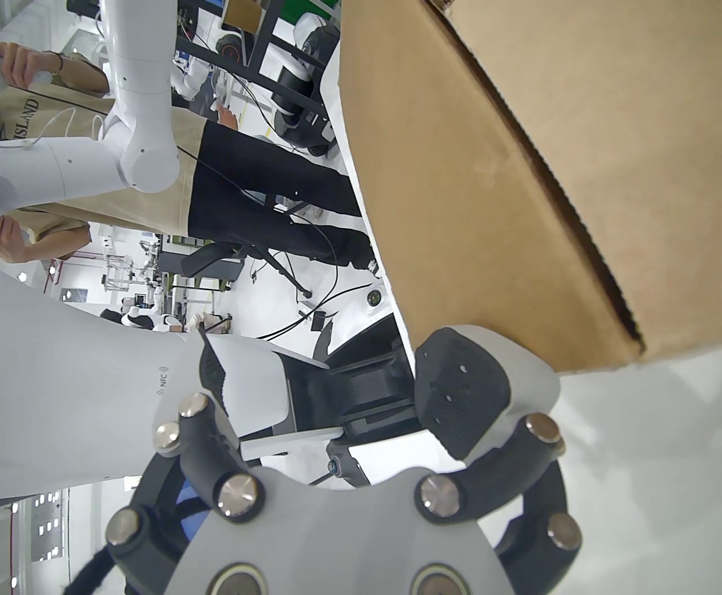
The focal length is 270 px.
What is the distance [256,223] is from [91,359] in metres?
0.592

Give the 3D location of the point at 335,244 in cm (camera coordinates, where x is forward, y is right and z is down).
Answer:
(98.5, -5.7, -19.9)

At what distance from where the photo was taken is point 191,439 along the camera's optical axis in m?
0.070

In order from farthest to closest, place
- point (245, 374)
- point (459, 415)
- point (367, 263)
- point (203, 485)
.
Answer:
point (367, 263)
point (245, 374)
point (459, 415)
point (203, 485)

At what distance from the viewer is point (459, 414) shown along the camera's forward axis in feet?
0.275

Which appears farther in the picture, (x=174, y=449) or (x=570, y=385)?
(x=570, y=385)

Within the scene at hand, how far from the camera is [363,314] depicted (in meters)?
0.812

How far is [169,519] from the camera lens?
66 mm

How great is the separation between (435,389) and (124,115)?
533mm

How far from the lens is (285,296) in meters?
1.934

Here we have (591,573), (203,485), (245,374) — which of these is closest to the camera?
(203,485)

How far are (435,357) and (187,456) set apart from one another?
77 mm

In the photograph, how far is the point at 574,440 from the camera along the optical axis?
6.91 inches

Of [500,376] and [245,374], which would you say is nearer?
[500,376]

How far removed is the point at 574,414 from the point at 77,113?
3.375 ft

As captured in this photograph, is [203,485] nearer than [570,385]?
Yes

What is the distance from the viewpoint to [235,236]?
31.85 inches

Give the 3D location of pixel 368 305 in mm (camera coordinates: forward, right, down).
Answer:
(807, 48, 18)

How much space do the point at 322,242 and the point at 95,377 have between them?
29.03 inches

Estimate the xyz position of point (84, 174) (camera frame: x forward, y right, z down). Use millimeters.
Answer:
(370, -388, -186)

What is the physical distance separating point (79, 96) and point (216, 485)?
969mm

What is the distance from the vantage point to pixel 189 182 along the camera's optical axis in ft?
2.269

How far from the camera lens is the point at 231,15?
1.775ft
